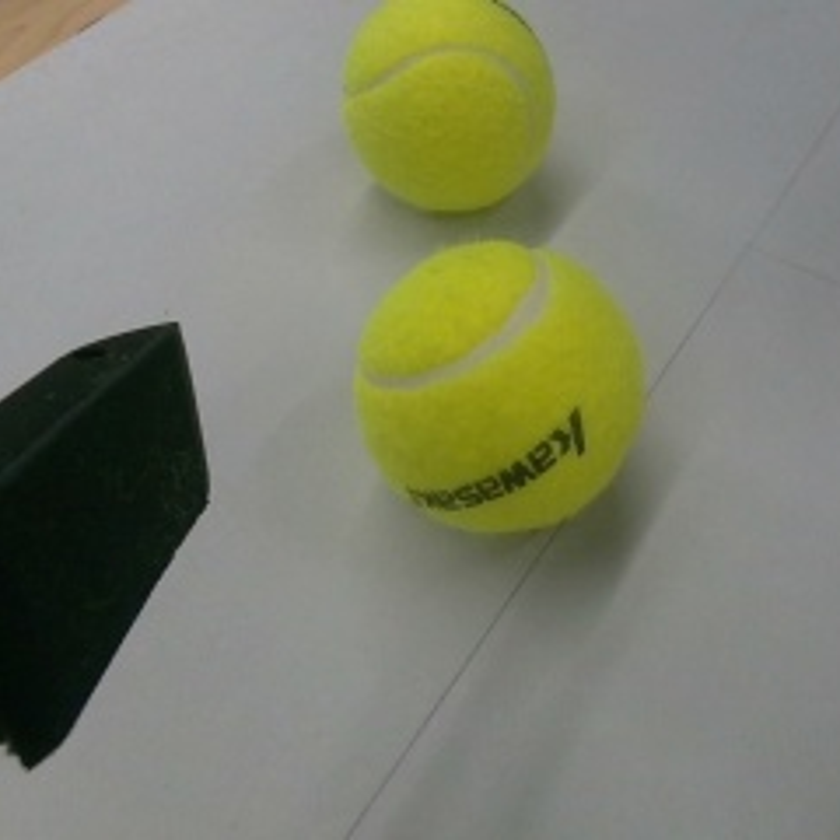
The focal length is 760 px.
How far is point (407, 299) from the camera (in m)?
0.16
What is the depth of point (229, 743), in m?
0.17
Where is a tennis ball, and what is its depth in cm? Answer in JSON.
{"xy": [502, 365], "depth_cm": 14.7}
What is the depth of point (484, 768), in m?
0.16
